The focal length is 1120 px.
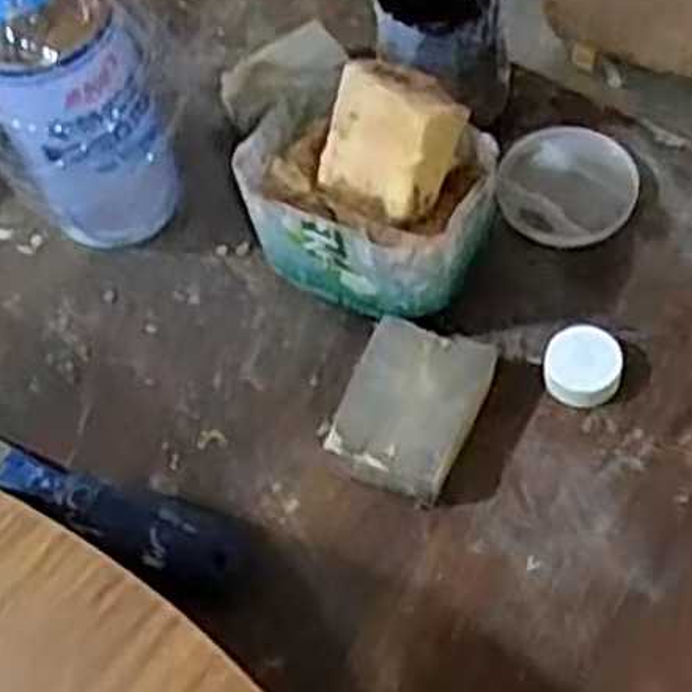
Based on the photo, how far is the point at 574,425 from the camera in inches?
18.67

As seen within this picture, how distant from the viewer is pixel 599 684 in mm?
418

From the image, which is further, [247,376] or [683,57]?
[683,57]

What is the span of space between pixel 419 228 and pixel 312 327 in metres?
0.074

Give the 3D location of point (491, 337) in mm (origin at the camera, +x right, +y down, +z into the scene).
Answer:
(66, -4, 505)

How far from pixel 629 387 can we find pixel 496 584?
0.106 metres

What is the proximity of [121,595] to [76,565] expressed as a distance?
1.9 centimetres

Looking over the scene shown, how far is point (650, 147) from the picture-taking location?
54.3cm

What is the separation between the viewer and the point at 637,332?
19.29 inches

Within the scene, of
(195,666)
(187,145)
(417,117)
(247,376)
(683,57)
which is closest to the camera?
(195,666)

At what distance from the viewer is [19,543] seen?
35.8 cm

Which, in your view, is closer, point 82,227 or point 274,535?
point 274,535

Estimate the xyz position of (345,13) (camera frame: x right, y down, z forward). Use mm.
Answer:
(0, -177, 607)

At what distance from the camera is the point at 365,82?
1.459 feet

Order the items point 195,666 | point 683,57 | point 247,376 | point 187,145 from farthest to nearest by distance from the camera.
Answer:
point 683,57 → point 187,145 → point 247,376 → point 195,666

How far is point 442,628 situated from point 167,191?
239mm

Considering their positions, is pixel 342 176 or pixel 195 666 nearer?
pixel 195 666

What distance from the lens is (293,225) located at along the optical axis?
18.35 inches

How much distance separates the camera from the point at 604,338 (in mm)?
477

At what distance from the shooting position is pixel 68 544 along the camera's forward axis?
35.5cm

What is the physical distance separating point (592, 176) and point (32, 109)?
254mm

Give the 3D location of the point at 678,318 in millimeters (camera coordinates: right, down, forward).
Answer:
(149, -12, 496)

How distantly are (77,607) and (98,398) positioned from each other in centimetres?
17.5
